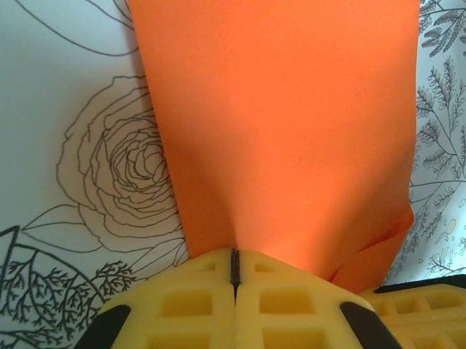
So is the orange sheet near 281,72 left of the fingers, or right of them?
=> right
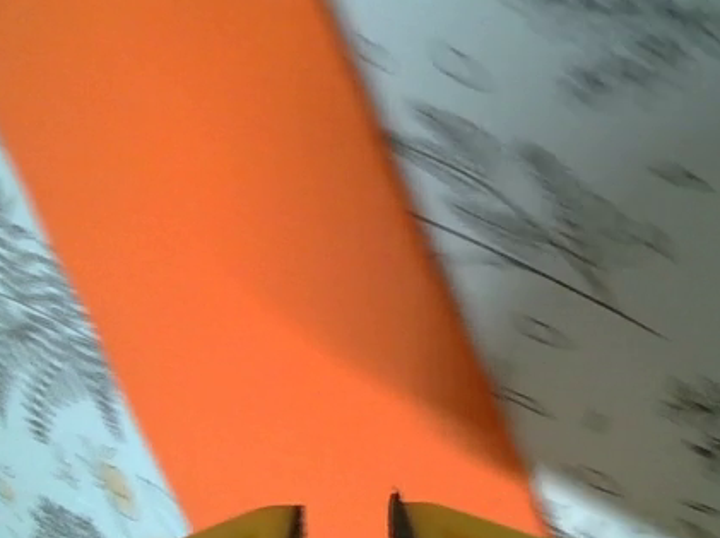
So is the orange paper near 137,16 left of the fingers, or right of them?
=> left
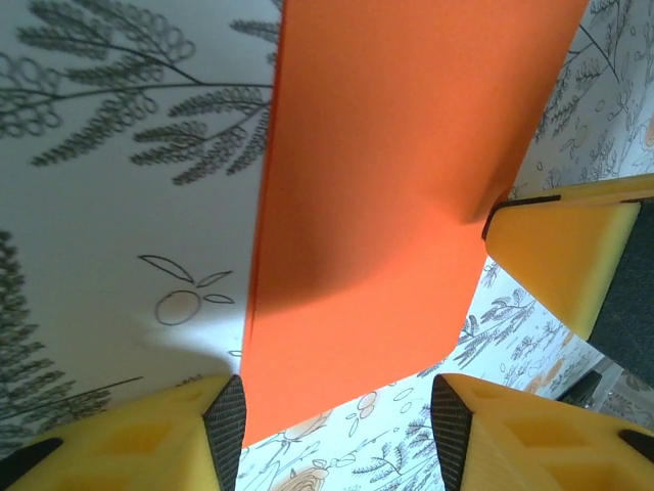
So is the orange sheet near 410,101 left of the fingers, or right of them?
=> right
